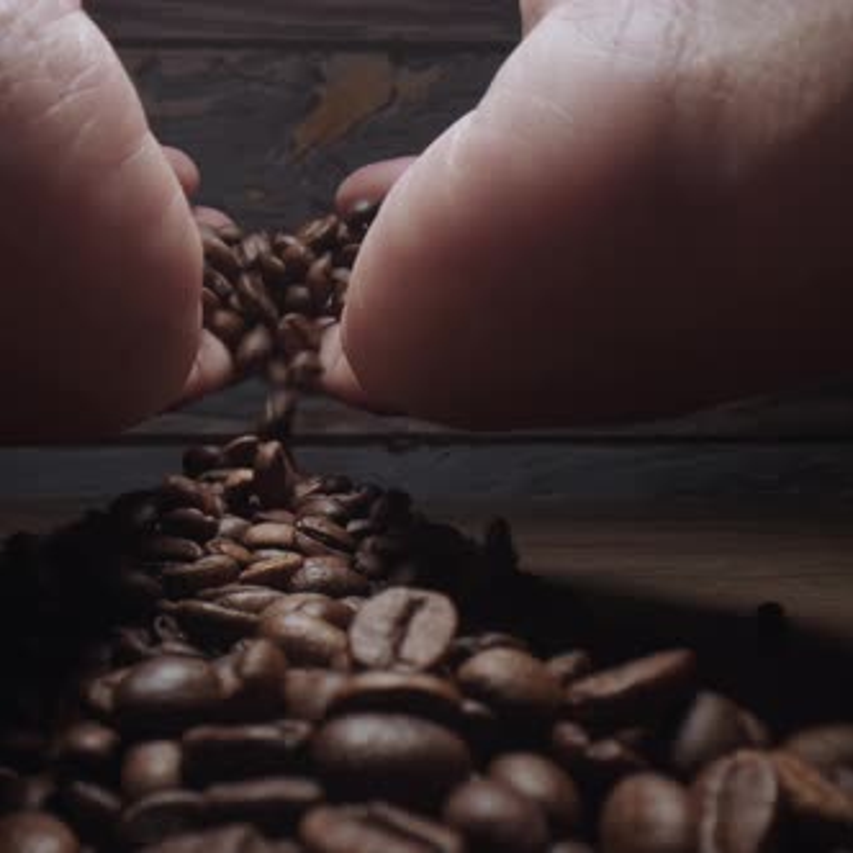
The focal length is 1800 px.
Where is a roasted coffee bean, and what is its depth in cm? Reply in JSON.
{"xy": [389, 759], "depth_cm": 12.9}
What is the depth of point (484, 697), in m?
0.137
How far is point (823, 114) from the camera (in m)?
0.150
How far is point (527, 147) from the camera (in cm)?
15.1
